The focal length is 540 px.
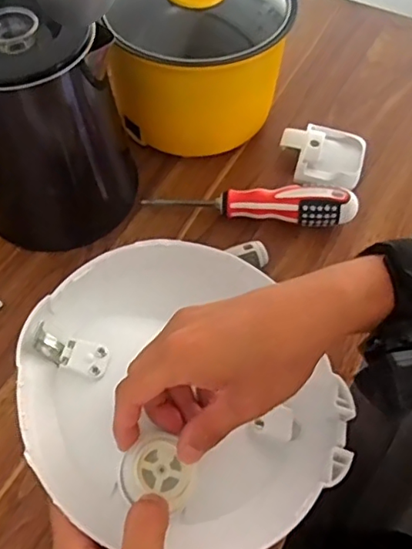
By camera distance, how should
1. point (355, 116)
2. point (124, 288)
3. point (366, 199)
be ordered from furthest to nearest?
point (355, 116)
point (366, 199)
point (124, 288)

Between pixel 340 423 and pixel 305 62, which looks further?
pixel 305 62

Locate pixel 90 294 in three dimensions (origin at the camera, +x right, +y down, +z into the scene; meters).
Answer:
(-0.083, 0.014, 0.387)

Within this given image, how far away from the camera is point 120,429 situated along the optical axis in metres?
0.33

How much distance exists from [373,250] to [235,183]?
231 millimetres

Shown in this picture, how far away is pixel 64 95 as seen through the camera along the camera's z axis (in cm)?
39.4

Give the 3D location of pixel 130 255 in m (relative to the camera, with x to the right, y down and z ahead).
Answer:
(-0.055, -0.014, 0.396)

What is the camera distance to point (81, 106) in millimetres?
410

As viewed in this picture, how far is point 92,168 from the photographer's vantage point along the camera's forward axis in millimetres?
464

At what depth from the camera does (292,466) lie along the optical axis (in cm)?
37.2

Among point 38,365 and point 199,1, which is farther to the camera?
point 199,1

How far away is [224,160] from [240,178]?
2.4 cm

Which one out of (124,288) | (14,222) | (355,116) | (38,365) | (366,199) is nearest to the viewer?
(38,365)

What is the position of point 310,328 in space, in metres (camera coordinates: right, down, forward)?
(0.055, 0.028, 0.294)

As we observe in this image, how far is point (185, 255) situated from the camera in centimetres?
40.6

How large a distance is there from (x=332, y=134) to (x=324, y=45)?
0.16m

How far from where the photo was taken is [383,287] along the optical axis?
0.30m

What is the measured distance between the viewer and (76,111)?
41.1cm

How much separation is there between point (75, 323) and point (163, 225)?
14.7 cm

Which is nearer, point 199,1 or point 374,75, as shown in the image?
point 199,1

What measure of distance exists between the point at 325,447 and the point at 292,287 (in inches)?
5.13

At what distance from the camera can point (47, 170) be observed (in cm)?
43.9

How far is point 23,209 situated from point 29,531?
0.802 ft
